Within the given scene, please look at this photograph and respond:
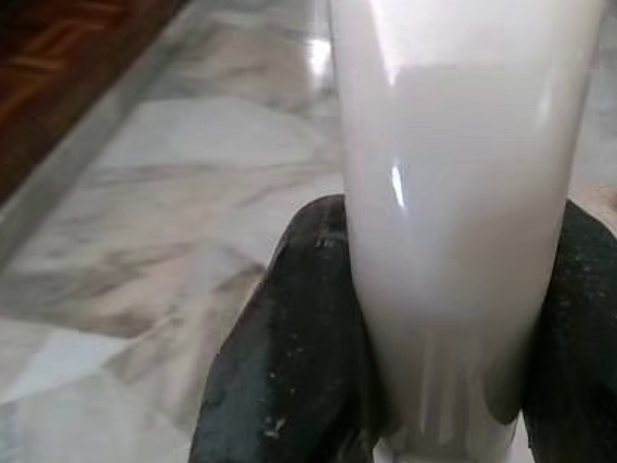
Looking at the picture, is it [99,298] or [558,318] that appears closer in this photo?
[558,318]

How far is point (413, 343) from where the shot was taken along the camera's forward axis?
63 mm

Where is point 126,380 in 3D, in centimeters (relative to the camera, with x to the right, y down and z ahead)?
(-27.2, 22.5, 93.3)

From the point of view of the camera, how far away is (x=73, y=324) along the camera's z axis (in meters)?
1.004

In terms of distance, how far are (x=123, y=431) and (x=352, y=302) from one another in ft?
2.968

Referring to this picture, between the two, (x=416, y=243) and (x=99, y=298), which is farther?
(x=99, y=298)

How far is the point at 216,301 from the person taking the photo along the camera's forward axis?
1.038 m

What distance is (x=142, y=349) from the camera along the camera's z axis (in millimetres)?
970

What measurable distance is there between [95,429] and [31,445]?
0.277 feet

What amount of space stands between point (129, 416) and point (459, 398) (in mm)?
909

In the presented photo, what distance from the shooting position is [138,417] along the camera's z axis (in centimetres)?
89.5

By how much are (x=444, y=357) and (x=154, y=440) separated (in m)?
0.890

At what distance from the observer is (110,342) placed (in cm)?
98.1

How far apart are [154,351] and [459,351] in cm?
95.8

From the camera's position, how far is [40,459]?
2.839ft

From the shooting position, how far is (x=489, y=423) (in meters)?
0.070

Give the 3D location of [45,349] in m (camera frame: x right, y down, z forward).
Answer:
(-0.405, 0.184, 0.971)

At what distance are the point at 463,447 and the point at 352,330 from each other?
24mm

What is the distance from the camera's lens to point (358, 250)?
6.2 centimetres

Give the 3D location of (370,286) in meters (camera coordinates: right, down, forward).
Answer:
(0.007, 0.006, 0.063)
